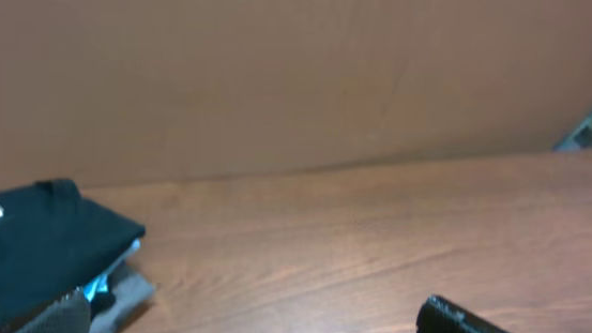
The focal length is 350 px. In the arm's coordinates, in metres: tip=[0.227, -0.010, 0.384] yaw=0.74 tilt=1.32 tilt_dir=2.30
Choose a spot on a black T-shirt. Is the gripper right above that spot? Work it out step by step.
Black T-shirt: pixel (9, 258)
Going straight down, the gripper lands: below the image
Offset right in the image ≈ -0.267 m
Offset up in the image ≈ 0.190 m
Image right, in the arm's axes = (cos(yaw), sin(yaw)) = (cos(0.74), sin(0.74)) = (0.738, 0.674)
Image up, in the arm's axes = (-sin(yaw), cos(yaw)) = (-0.674, 0.738)
Move = offset right × image right + offset up × image up = -0.267 × (0.738, 0.674) + 0.190 × (-0.674, 0.738) = (-0.325, -0.040) m
Goal = tip + move = (0.227, -0.010) + (-0.325, -0.040) = (-0.098, -0.050) m
Length of the move = √((-0.325)² + (-0.040)²) = 0.327 m
Lined up (within 0.02 m)? 0.327 ≥ 0.02, so no
